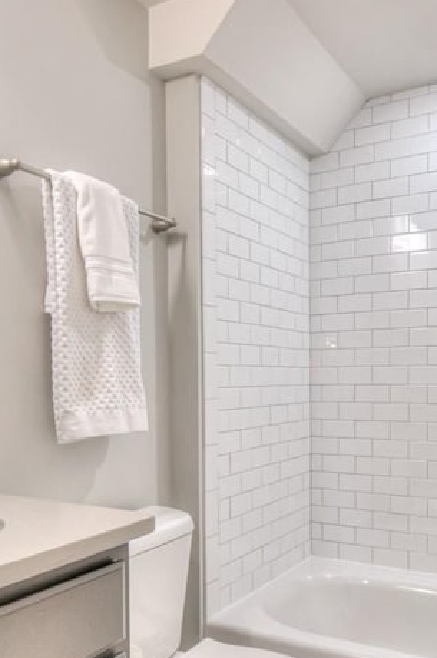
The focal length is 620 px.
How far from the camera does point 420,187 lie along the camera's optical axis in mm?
2548

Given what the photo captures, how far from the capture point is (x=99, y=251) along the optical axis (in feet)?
5.36

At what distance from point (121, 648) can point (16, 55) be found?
1387 millimetres

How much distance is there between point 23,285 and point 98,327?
8.2 inches

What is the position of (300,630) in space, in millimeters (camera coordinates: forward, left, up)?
(2140, -298, -1100)

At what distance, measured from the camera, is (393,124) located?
8.65ft

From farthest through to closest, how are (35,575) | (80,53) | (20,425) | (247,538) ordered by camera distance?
(247,538) → (80,53) → (20,425) → (35,575)

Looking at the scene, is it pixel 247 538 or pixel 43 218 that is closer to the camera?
pixel 43 218

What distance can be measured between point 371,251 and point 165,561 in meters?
1.61

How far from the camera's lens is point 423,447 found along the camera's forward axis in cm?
245

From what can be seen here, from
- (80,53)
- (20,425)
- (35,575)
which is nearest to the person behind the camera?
(35,575)

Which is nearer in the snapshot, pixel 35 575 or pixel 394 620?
pixel 35 575

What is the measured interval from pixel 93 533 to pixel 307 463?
6.13ft

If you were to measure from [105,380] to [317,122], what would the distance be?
149cm

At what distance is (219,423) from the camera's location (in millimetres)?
2109

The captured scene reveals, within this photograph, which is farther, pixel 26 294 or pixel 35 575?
pixel 26 294

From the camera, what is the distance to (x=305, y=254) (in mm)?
2758

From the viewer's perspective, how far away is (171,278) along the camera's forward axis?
6.87 feet

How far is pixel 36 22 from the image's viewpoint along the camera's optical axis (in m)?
1.71

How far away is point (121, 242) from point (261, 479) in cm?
110

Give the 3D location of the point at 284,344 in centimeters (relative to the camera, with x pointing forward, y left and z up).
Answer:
(254, -27, -8)

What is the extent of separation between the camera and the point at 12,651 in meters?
0.83

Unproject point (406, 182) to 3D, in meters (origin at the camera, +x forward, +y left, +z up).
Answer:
(2.58, -0.76, 0.57)
